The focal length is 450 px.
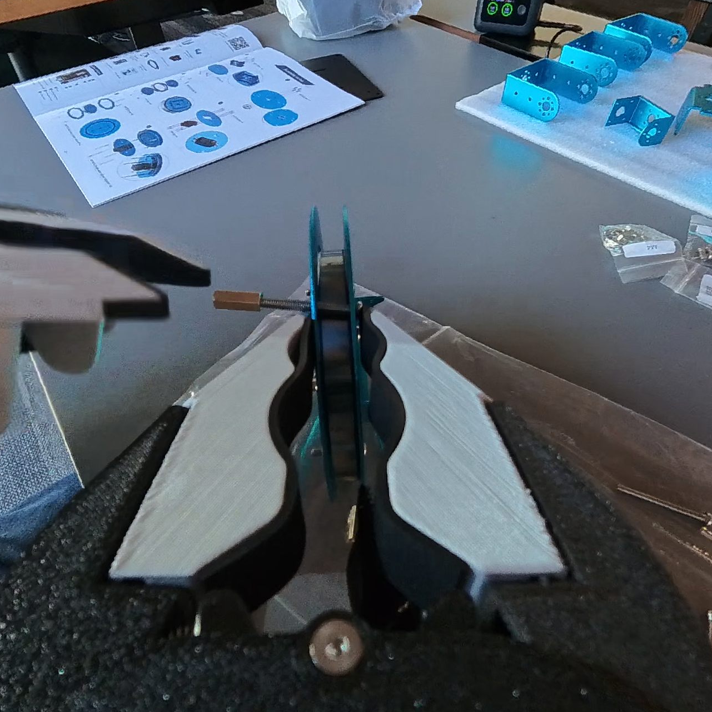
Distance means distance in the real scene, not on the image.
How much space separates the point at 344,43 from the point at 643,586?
0.677m

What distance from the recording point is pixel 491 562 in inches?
2.55

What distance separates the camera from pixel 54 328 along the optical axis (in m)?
0.164

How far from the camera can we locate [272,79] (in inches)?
20.10

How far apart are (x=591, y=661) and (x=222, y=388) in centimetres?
7.8

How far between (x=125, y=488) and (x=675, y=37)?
0.697 meters

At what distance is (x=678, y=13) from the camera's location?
9.273 ft

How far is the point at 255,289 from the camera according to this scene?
305 mm

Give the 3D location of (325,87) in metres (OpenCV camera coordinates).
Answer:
(-0.037, -0.294, 0.495)

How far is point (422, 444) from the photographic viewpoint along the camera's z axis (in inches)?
3.34

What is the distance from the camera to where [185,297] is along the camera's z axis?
0.301 meters

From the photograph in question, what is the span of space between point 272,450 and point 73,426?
214mm

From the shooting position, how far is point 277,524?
0.228 feet

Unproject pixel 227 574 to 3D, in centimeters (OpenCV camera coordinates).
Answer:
(-1.9, 3.2, 6.4)

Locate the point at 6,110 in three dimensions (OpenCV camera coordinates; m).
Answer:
(-0.385, -0.267, 0.479)

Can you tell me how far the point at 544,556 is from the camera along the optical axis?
0.216ft
